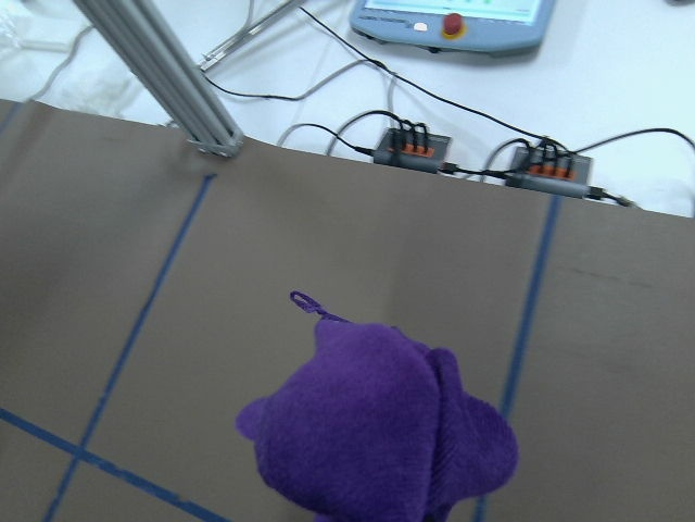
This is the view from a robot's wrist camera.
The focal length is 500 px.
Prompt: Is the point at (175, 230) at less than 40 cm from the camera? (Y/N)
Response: N

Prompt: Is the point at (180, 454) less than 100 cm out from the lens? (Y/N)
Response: Y

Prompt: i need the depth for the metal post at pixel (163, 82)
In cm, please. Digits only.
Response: 50.3

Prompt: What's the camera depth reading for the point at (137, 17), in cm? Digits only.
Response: 44.3

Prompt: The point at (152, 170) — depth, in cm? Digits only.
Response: 60.7

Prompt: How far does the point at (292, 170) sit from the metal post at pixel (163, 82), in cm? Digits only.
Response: 15.9

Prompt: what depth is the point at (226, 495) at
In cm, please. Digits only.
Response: 46.1

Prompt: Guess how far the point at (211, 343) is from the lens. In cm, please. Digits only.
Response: 51.7

